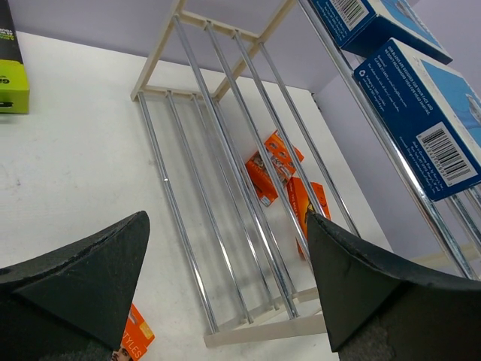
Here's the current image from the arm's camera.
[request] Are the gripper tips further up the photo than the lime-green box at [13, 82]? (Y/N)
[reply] N.
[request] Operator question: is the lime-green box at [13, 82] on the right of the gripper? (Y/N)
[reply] N.
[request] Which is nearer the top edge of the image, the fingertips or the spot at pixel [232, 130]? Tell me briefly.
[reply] The spot at pixel [232, 130] is closer to the top edge than the fingertips.
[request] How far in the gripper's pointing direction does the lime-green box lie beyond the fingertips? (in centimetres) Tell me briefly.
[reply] The lime-green box is 26.3 cm ahead.
